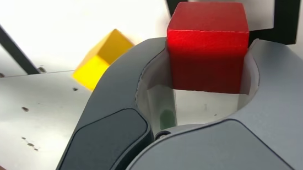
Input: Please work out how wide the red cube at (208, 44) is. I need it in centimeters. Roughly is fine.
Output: 4
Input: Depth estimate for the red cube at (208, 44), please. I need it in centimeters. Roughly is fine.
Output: 10
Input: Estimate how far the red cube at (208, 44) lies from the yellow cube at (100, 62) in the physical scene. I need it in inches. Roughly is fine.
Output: 4
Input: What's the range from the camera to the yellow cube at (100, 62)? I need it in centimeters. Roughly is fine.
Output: 16
